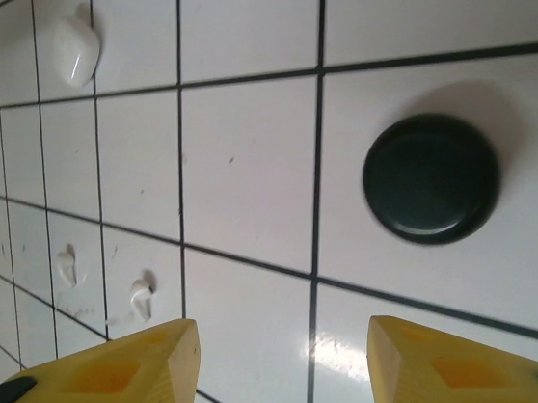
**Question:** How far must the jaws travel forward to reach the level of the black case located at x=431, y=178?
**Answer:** 5.6 cm

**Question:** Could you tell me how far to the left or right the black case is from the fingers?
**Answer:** 5.4 cm right

